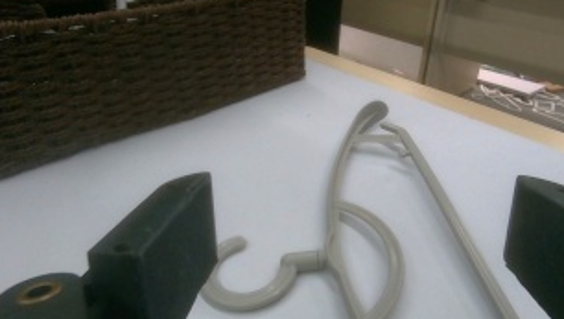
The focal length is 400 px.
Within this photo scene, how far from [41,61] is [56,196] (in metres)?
0.112

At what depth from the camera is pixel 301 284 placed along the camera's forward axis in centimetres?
25.6

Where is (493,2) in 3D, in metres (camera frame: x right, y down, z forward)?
(0.820, -0.610, 1.486)

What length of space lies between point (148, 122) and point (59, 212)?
0.134 meters

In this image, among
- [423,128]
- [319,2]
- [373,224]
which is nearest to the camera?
[373,224]

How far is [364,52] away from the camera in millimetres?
2244

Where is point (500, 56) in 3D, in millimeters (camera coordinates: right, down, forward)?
(884, -419, 1543)

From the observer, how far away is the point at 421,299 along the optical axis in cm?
24.1

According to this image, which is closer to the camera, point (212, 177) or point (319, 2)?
point (212, 177)

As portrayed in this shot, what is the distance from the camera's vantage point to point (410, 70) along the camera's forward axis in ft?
6.739

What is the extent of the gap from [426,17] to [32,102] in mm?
1697

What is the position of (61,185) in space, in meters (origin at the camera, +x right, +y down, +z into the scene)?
(-0.185, 0.022, 0.358)

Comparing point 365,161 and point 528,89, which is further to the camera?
point 528,89

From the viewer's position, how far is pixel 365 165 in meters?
0.371

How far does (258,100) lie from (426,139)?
20.6 centimetres

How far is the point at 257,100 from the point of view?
0.498 metres

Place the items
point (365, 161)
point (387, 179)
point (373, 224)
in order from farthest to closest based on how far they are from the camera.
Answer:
point (365, 161), point (387, 179), point (373, 224)

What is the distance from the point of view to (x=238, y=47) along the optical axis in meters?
0.468

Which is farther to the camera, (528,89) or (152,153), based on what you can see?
(528,89)

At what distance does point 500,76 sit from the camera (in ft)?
7.486

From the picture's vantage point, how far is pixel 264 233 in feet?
0.979

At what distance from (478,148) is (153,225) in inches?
15.36

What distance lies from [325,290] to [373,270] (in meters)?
0.037
